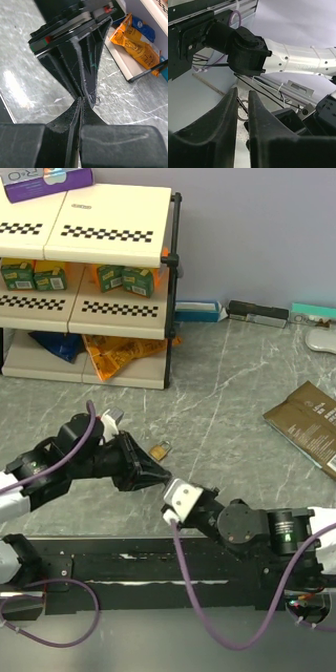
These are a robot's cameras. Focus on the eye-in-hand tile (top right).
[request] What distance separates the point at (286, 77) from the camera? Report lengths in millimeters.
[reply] 840
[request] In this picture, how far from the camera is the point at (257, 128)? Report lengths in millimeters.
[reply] 79
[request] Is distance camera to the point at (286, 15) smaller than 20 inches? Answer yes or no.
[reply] no
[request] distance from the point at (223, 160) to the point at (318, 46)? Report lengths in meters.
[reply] 0.680
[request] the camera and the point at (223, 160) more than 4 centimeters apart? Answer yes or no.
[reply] yes
